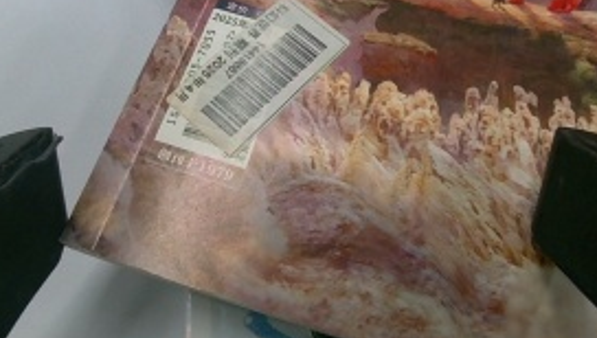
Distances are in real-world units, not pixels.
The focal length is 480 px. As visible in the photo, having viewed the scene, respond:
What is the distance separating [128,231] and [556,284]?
78 mm

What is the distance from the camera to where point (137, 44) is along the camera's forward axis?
140 mm

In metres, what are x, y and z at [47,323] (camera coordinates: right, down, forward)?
(-0.060, 0.037, 0.111)

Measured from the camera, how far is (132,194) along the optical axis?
0.087 metres

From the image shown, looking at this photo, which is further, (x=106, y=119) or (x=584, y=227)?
(x=106, y=119)

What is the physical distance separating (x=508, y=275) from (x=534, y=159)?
2.4cm

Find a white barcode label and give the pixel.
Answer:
(260, 75)

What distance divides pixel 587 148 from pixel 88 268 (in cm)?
11.0

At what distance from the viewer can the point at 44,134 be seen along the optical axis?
80 millimetres

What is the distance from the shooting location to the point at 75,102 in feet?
0.432

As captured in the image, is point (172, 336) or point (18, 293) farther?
point (172, 336)

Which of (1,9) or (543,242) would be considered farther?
(1,9)

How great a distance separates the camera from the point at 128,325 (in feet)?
0.371

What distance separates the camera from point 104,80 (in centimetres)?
13.5

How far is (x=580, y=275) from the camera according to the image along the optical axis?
8.2 centimetres

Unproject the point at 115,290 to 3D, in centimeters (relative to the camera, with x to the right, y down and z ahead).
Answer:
(-4.5, 3.0, 11.5)

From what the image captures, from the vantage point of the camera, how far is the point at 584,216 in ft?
0.264

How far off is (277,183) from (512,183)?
0.046m
